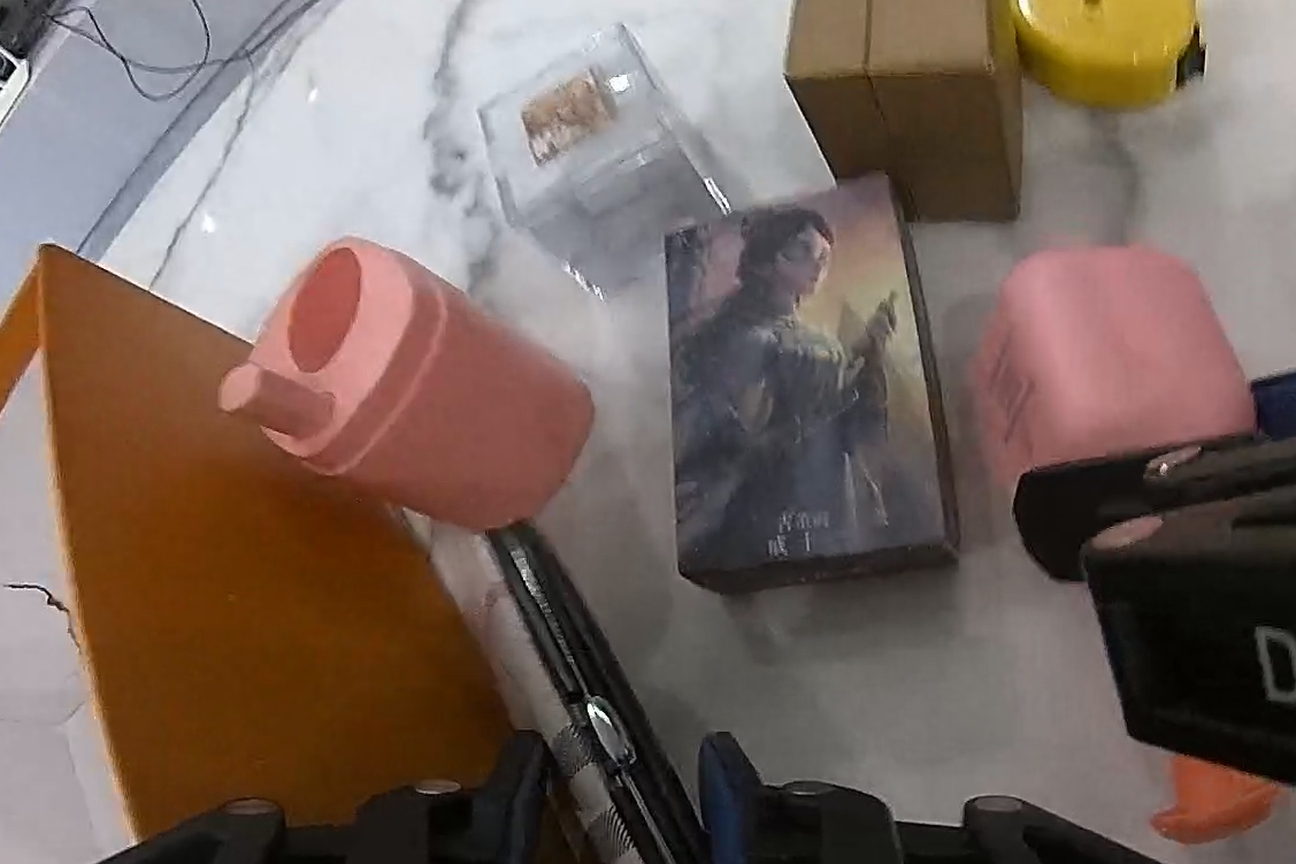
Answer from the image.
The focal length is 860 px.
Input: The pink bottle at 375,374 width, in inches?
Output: 1.8 inches
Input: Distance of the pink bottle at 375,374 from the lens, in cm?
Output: 16.7 centimeters
